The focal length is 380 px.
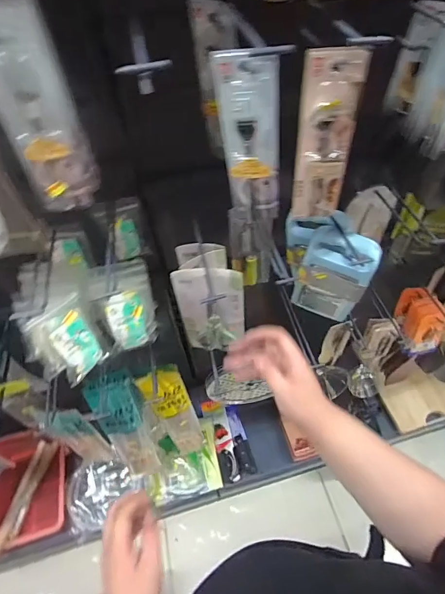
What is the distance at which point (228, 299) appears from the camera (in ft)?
2.168

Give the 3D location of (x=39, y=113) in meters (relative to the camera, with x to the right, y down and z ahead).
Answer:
(-0.177, -0.180, 0.363)

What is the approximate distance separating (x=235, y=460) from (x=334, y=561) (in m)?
0.988

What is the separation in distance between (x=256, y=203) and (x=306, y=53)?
20.9cm

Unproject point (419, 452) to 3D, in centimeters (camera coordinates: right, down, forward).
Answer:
(76.9, 59.6, 147.9)

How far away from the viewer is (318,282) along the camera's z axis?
727 millimetres

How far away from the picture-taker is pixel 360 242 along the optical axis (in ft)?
2.068

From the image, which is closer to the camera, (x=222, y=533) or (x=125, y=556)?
(x=125, y=556)

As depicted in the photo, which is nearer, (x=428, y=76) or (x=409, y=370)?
(x=428, y=76)

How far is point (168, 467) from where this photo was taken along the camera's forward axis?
4.343ft

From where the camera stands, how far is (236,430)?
1387 millimetres

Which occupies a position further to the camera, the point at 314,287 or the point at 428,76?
the point at 314,287

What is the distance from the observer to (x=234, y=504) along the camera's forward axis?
2.034 meters

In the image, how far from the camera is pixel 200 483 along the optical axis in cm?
125.1

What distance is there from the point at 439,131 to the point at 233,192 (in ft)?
0.924

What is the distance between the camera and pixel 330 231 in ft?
2.072

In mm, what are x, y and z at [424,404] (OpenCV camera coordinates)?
(719, 373, 1335)

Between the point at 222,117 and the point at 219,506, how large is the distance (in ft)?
6.730

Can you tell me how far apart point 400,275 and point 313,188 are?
36.84 inches

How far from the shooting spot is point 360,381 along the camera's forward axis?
112.3 cm

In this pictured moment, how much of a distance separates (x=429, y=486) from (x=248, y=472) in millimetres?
956

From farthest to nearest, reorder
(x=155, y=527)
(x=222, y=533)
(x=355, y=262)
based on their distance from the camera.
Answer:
(x=222, y=533)
(x=355, y=262)
(x=155, y=527)

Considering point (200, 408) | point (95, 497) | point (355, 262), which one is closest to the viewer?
point (355, 262)
